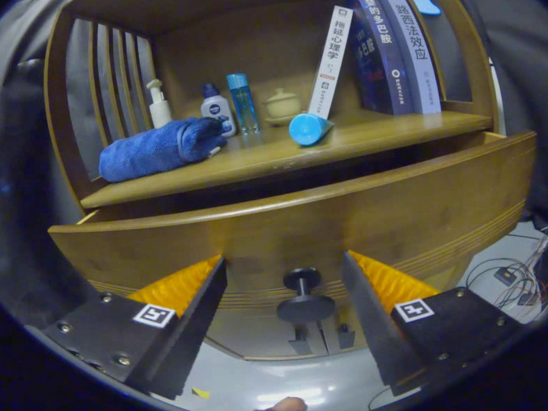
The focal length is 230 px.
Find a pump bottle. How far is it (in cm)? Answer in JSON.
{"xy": [159, 104], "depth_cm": 40.0}
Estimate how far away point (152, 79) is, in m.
0.439
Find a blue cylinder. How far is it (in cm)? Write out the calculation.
Position in the image: (309, 128)
Edges: (294, 117), (323, 140)
Span in the image = sqrt((323 - 294)^2 + (140 - 117)^2) = 37 px
Real span ≈ 3.5 cm
Distance = focal length * real span / span in the image = 230 * 3.5 / 37 = 21.8 cm
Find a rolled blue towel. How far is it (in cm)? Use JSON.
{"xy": [157, 149], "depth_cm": 23.7}
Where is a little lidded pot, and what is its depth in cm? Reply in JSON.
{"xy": [281, 105], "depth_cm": 40.4}
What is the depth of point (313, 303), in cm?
11.7
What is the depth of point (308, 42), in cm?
45.3
